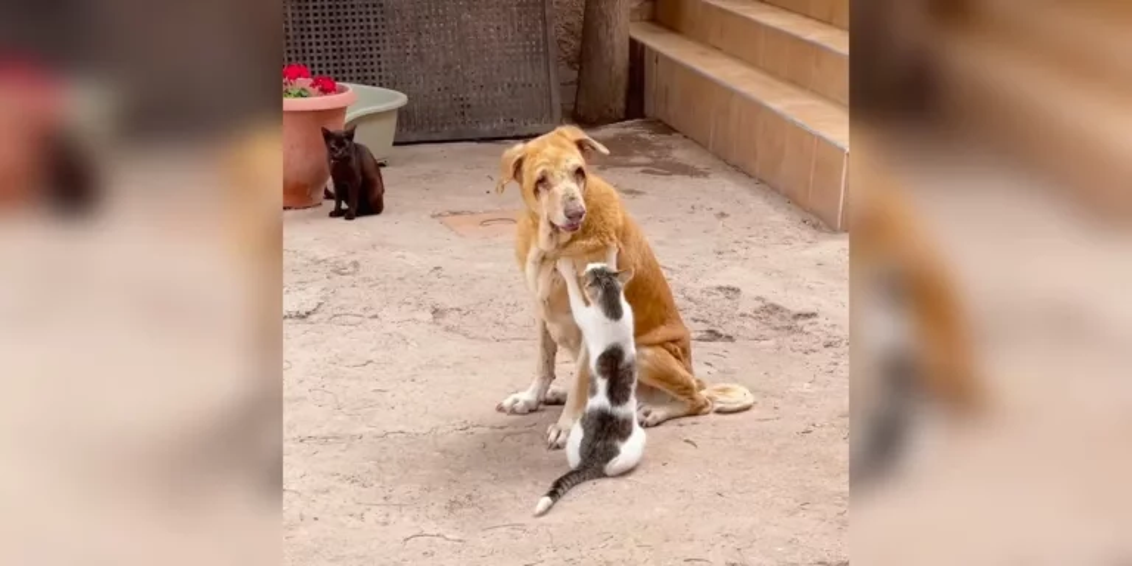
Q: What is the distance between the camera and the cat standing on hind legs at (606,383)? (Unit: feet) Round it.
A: roughly 13 feet
